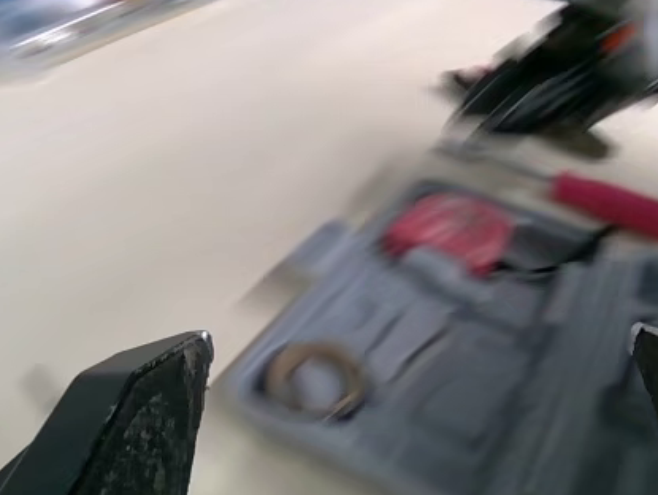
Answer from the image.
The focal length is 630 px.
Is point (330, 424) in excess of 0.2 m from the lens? Yes.
